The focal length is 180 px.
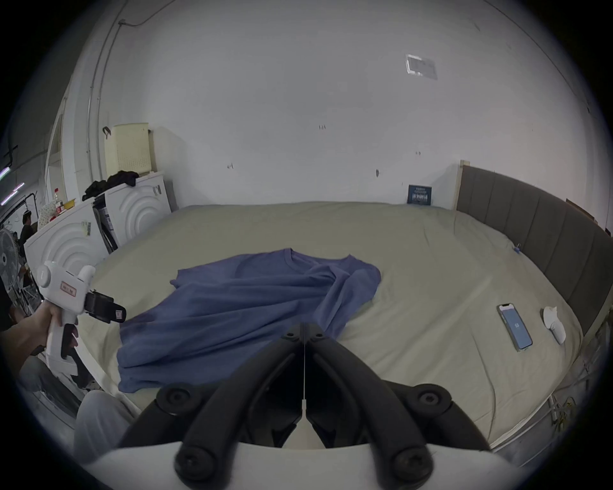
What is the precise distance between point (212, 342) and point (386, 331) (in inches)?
12.10

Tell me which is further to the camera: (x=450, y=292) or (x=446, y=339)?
(x=450, y=292)

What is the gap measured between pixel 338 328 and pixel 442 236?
0.587 m

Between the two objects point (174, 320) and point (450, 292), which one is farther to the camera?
point (450, 292)

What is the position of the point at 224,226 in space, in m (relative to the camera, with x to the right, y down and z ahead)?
(-0.379, -0.087, 0.782)

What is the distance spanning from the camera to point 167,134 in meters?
1.025

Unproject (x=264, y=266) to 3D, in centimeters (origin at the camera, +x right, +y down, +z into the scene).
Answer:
(-11.3, 5.5, 47.3)

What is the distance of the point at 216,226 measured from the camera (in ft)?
2.609

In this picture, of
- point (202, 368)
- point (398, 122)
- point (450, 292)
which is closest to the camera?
point (202, 368)

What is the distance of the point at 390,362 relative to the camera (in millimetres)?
235

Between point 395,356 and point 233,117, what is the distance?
55.50 inches

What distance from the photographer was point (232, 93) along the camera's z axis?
0.867m

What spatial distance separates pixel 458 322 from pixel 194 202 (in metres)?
1.689

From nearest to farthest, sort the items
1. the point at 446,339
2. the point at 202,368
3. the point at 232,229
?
the point at 202,368 < the point at 446,339 < the point at 232,229

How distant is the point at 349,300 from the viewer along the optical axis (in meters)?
0.331

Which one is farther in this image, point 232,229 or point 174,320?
point 232,229

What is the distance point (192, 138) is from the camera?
1.037m

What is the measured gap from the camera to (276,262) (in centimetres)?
48.5

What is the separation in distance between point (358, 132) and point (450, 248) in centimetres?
82.7

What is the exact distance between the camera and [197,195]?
1.259 metres

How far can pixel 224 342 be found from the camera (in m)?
0.259

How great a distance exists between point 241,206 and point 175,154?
81.8cm

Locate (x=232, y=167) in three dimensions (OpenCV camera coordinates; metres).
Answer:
(-0.517, -0.546, 1.122)
